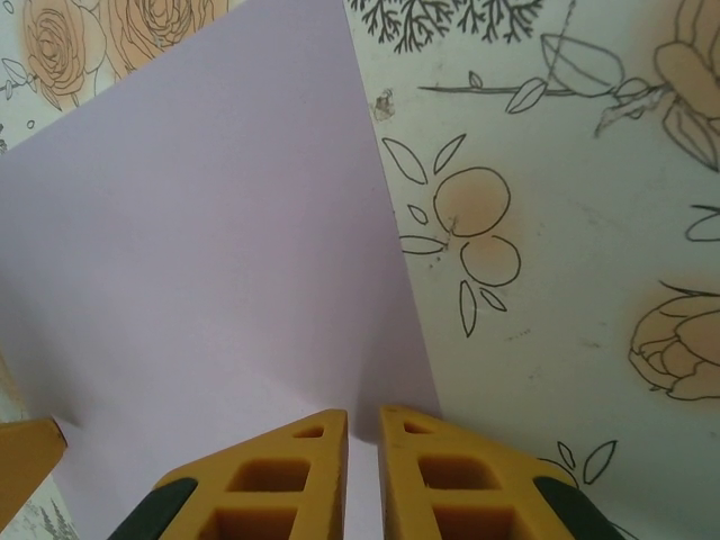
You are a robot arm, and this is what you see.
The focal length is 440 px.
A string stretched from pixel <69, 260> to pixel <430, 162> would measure 124 millimeters.
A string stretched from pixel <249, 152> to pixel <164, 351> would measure 68 millimeters.
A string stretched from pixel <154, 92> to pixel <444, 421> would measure 95 millimeters.
